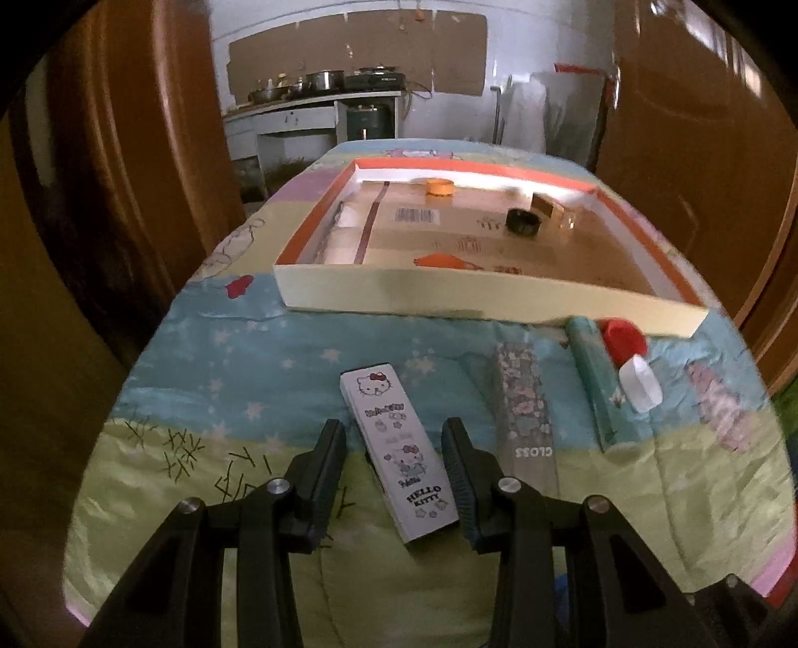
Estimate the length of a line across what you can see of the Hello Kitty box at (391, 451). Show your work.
Real size ≈ 2.3 cm
Opposite edges: (371, 460), (427, 437)
Size in pixels = √((427 − 371)² + (460 − 437)²) = 61 px
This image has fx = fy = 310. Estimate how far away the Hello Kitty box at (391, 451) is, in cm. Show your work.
Depth = focal length × real size ÷ size in pixels = 310 × 2.3 ÷ 61 = 11.7 cm
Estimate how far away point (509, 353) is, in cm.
13.4
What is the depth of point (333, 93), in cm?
117.3
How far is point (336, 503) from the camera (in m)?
0.106
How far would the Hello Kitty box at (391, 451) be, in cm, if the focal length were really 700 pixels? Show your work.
Depth = focal length × real size ÷ size in pixels = 700 × 2.3 ÷ 61 = 26.4 cm
